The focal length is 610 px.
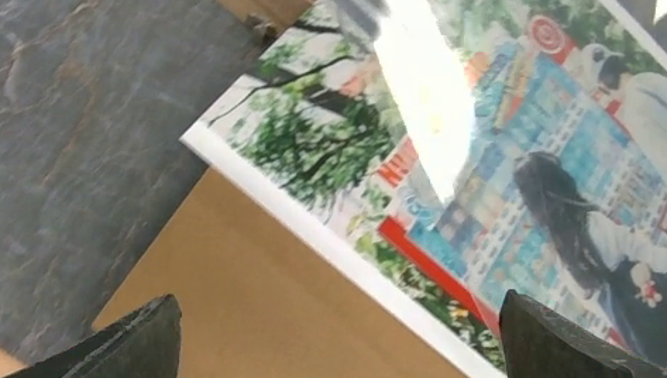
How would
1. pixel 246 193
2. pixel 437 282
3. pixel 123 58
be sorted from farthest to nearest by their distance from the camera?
1. pixel 123 58
2. pixel 437 282
3. pixel 246 193

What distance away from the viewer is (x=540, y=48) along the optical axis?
0.399 m

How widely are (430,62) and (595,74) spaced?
12.8 centimetres

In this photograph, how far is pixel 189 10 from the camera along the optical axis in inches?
14.49

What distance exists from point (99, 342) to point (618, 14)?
439mm

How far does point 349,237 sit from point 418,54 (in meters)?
0.123

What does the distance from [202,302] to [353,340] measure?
0.243 feet

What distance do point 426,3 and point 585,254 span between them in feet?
0.587

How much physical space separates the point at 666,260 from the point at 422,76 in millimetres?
196

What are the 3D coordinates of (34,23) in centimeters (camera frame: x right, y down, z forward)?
(-15.9, -8.8, 33.6)

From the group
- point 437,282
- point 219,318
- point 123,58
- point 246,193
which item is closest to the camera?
point 219,318

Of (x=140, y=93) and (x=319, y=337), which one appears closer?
(x=319, y=337)

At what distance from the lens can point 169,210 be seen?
1.037ft

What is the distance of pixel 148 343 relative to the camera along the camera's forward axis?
0.403ft

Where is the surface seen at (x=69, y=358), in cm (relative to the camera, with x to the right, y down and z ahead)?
(-4.5, 2.9, 10.2)

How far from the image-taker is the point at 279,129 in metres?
0.315

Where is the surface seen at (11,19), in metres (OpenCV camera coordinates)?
(-0.169, -0.089, 0.333)

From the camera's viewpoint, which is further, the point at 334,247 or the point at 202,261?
the point at 334,247

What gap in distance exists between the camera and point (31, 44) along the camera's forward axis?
0.330 m

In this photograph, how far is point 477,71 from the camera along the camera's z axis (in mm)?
374

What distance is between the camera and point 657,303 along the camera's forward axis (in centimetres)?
36.7

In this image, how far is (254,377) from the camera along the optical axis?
26.9 centimetres

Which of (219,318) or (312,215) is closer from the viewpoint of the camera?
(219,318)
